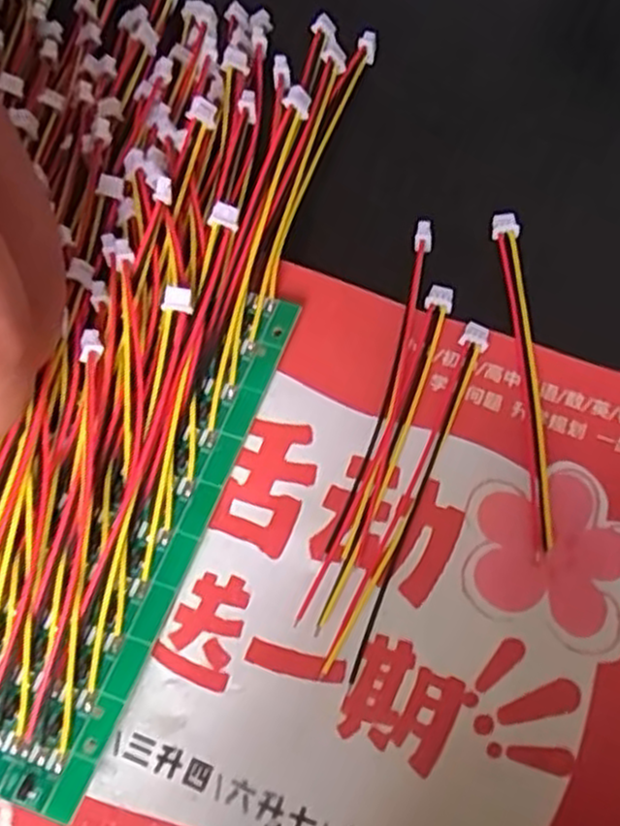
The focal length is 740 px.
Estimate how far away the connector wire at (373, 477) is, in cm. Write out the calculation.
Edge pixels: (453, 291), (315, 628)
True size ≈ 7.0 cm
Size in pixels = sqrt((453 - 315)^2 + (628 - 291)^2) = 364 px
Depth = focal length * true size / size in pixels = 740 * 7.0 / 364 = 14.2 cm
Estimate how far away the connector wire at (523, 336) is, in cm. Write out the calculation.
Edge pixels: (501, 212), (546, 552)
True size ≈ 6.9 cm
Size in pixels = sqrt((546 - 501)^2 + (552 - 212)^2) = 343 px
Depth = focal length * true size / size in pixels = 740 * 6.9 / 343 = 14.9 cm
